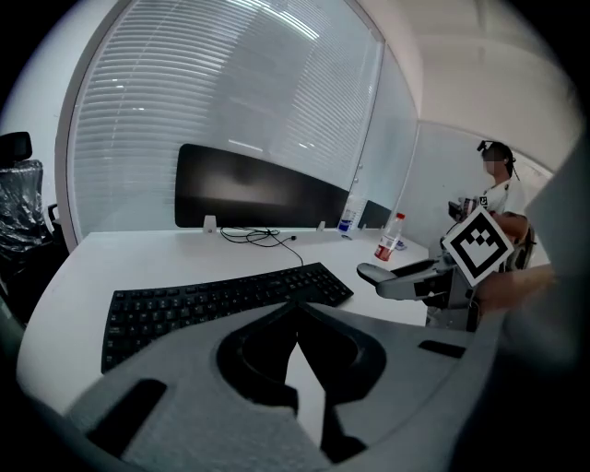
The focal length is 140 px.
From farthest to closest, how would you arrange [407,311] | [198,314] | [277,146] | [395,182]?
[395,182] > [277,146] > [407,311] > [198,314]

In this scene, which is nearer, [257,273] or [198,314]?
[198,314]

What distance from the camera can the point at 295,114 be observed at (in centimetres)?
43.6

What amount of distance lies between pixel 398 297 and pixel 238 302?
0.791 ft

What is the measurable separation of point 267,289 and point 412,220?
203.8 cm

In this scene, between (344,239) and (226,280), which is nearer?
(226,280)

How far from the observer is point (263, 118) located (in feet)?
1.258

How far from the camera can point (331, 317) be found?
7.8 cm

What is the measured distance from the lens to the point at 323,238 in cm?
65.7

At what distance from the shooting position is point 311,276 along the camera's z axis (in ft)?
1.030

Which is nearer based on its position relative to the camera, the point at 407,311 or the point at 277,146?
the point at 407,311

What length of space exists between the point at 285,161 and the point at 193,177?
333mm

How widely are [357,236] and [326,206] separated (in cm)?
34.6

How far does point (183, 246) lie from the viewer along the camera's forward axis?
30.2 centimetres

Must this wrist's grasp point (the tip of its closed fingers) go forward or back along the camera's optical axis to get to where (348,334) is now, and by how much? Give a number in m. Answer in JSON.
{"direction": "back", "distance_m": 0.051}

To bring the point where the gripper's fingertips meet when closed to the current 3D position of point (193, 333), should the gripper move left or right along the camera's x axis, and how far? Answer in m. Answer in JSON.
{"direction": "left", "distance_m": 0.061}

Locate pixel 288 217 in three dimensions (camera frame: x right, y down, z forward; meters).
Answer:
(-0.030, -0.078, 0.580)

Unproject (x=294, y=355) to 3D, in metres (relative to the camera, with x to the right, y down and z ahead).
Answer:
(-0.001, 0.168, 0.159)

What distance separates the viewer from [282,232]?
576mm

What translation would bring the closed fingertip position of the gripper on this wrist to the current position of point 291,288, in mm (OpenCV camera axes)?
(-14, 49, 151)

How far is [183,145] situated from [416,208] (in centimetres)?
220.0

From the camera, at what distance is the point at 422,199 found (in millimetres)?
1380

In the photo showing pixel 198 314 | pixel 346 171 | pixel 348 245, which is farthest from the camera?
pixel 346 171

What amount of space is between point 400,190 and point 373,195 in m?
0.876

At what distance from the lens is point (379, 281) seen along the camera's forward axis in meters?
0.203

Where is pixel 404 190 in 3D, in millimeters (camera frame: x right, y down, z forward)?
(1461, -608, 1534)

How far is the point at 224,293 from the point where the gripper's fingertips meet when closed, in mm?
157
